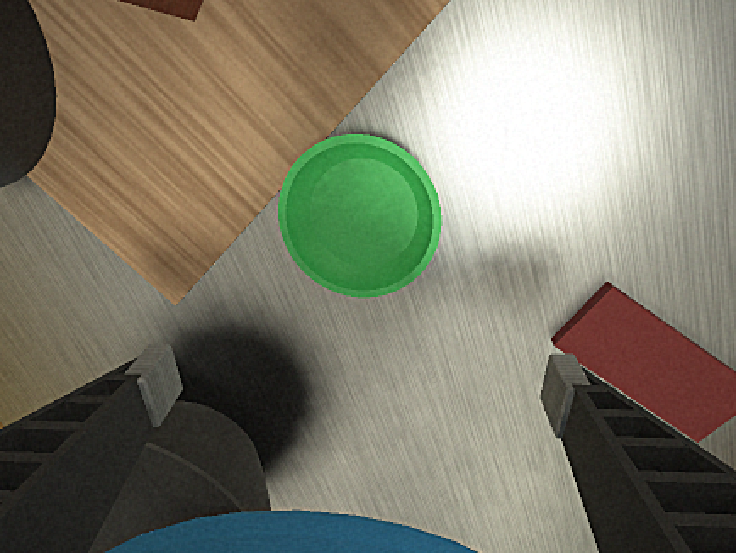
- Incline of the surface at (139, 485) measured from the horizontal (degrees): 57 degrees
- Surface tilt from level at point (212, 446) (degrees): 65 degrees
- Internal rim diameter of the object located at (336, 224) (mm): 59 mm
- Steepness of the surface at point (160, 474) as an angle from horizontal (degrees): 1 degree
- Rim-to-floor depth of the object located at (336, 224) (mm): 11 mm
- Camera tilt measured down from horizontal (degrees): 66 degrees
